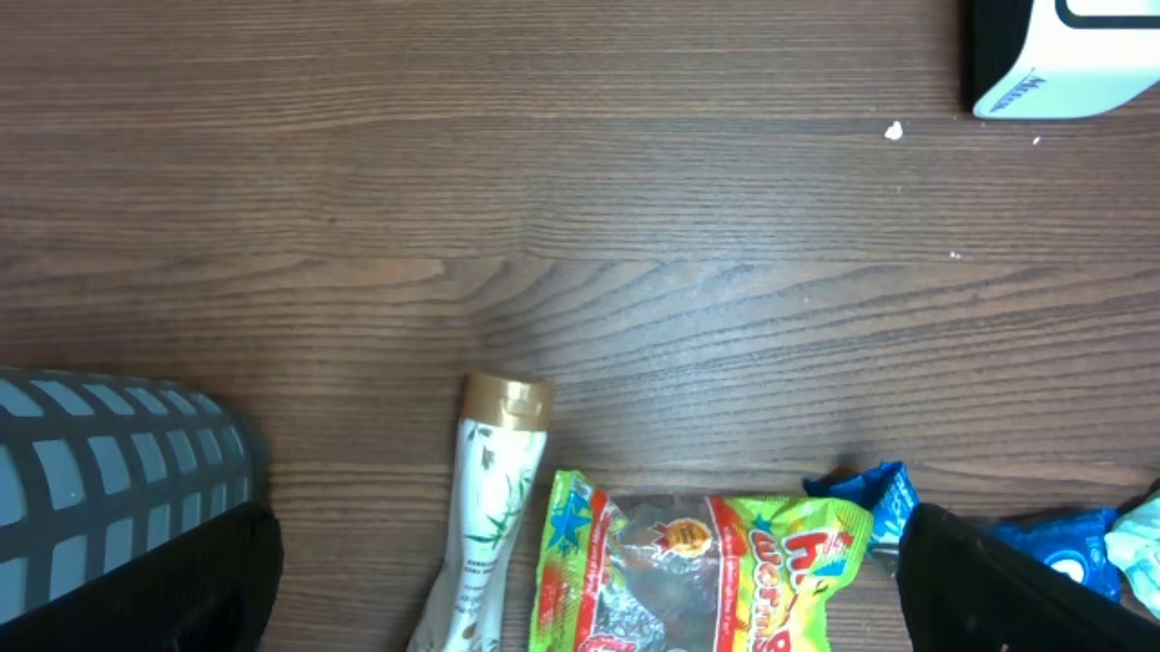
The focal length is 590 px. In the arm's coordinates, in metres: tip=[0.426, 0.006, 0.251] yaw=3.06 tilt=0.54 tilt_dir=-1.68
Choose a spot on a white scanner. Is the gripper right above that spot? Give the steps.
White scanner: pixel (1064, 60)
Spot straight below the gripper: (572, 421)
Gap right in the picture ≈ 0.259 m
Gap up in the picture ≈ 0.198 m
Picture right, in the arm's axes = (cos(yaw), sin(yaw)) = (cos(3.06), sin(3.06)) = (-0.997, 0.082)
Picture up, in the arm's axes = (-sin(yaw), cos(yaw)) = (-0.082, -0.997)
Move = gap right * picture right + gap up * picture up = 0.259 * (-0.997, 0.082) + 0.198 * (-0.082, -0.997) = (-0.274, -0.176) m
Goal = tip + move = (0.426, 0.006) + (-0.274, -0.176) = (0.152, -0.170) m
Length of the move = sqrt((-0.274)^2 + (-0.176)^2) = 0.326 m
Lined up (within 0.02 m)? 0.326 >= 0.02, so no
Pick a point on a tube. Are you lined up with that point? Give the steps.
Tube: pixel (501, 441)
Spot straight below the gripper: (572, 421)
Gap right in the picture ≈ -0.037 m
Gap up in the picture ≈ -0.007 m
Picture right, in the arm's axes = (cos(yaw), sin(yaw)) = (cos(3.06), sin(3.06)) = (-0.997, 0.082)
Picture up, in the arm's axes = (-sin(yaw), cos(yaw)) = (-0.082, -0.997)
Move = gap right * picture right + gap up * picture up = -0.037 * (-0.997, 0.082) + (-0.007) * (-0.082, -0.997) = (0.037, 0.004) m
Goal = tip + move = (0.426, 0.006) + (0.037, 0.004) = (0.463, 0.010) m
Length of the move = sqrt(0.037^2 + 0.004^2) = 0.037 m
Lined up (within 0.02 m)? 0.037 >= 0.02, so no
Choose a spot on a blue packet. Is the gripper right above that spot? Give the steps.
Blue packet: pixel (1061, 542)
Spot straight below the gripper: (572, 421)
Gap right in the picture ≈ 0.269 m
Gap up in the picture ≈ -0.061 m
Picture right, in the arm's axes = (cos(yaw), sin(yaw)) = (cos(3.06), sin(3.06)) = (-0.997, 0.082)
Picture up, in the arm's axes = (-sin(yaw), cos(yaw)) = (-0.082, -0.997)
Move = gap right * picture right + gap up * picture up = 0.269 * (-0.997, 0.082) + (-0.061) * (-0.082, -0.997) = (-0.263, 0.083) m
Goal = tip + move = (0.426, 0.006) + (-0.263, 0.083) = (0.163, 0.089) m
Length of the move = sqrt((-0.263)^2 + 0.083^2) = 0.276 m
Lined up (within 0.02 m)? 0.276 >= 0.02, so no
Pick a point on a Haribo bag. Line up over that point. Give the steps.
Haribo bag: pixel (686, 573)
Spot straight below the gripper: (572, 421)
Gap right in the picture ≈ 0.060 m
Gap up in the picture ≈ -0.075 m
Picture right, in the arm's axes = (cos(yaw), sin(yaw)) = (cos(3.06), sin(3.06)) = (-0.997, 0.082)
Picture up, in the arm's axes = (-sin(yaw), cos(yaw)) = (-0.082, -0.997)
Move = gap right * picture right + gap up * picture up = 0.060 * (-0.997, 0.082) + (-0.075) * (-0.082, -0.997) = (-0.054, 0.080) m
Goal = tip + move = (0.426, 0.006) + (-0.054, 0.080) = (0.372, 0.086) m
Length of the move = sqrt((-0.054)^2 + 0.080^2) = 0.097 m
Lined up before the move (within 0.02 m)? 0.097 >= 0.02, so no
